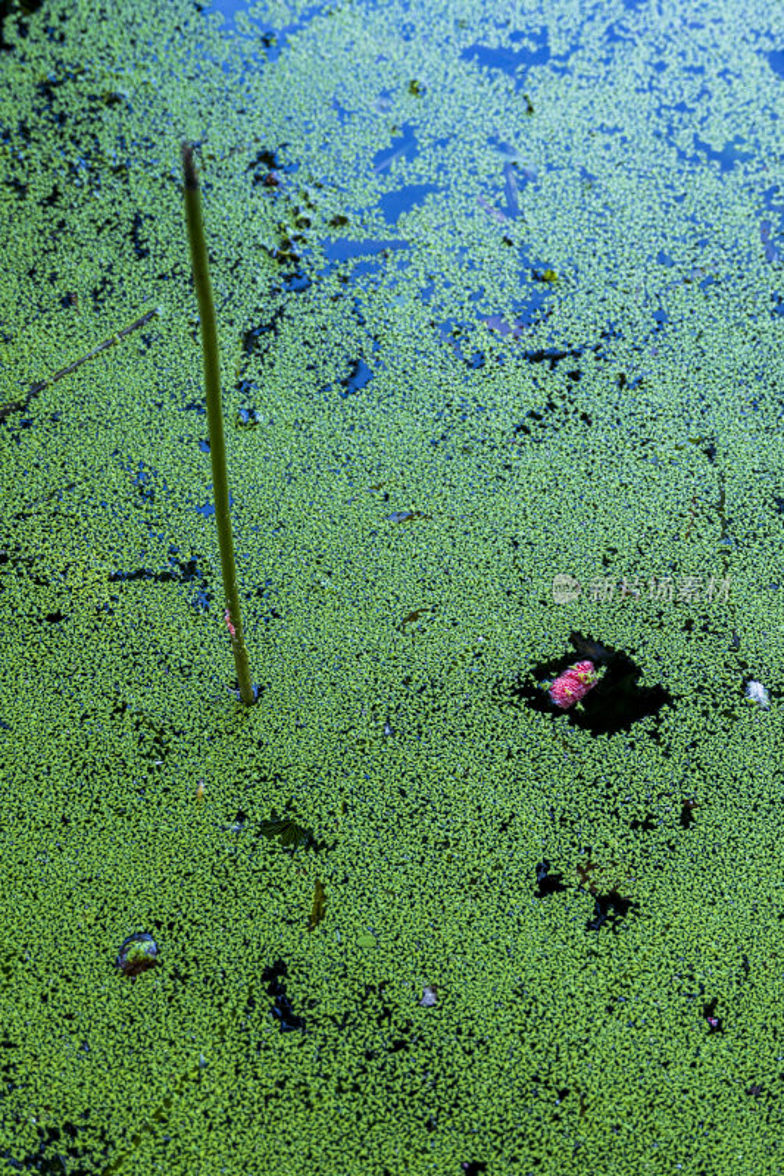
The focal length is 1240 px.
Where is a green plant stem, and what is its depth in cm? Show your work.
Location: (214, 421)
Edge pixels: (187, 143), (244, 703)
Size in pixels = √((244 − 187)² + (703 − 143)²) = 563 px
Real size ≈ 48.0 cm
Distance from the camera = focal length × real size / size in pixels = 1240 × 48.0 / 563 = 105.7 cm
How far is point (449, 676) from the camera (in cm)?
132.6
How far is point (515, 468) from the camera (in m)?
1.484
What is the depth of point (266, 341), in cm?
157.9
